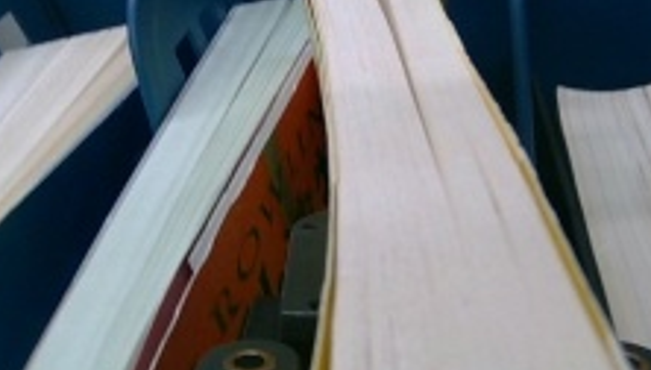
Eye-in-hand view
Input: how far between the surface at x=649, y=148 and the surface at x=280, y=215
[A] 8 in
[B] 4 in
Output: B
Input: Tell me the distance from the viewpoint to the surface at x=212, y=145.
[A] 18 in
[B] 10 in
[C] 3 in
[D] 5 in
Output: D
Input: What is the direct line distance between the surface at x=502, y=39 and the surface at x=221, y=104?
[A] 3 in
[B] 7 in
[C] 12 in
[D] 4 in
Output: D
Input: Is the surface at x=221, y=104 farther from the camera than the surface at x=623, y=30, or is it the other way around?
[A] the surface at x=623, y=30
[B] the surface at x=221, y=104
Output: A
